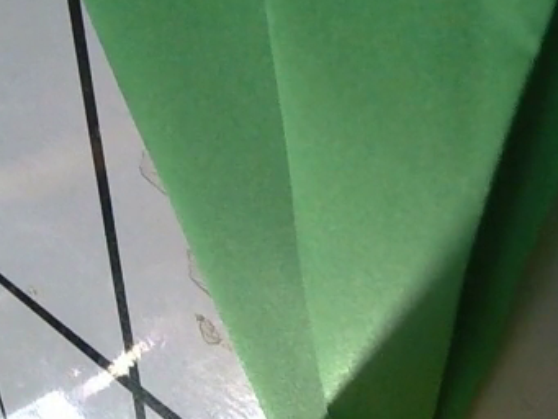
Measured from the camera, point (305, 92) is 66 mm away.
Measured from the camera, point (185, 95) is 82 mm away.
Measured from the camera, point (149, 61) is 85 mm away.
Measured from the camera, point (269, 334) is 84 mm away.
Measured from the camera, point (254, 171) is 76 mm away.
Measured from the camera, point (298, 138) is 69 mm away.
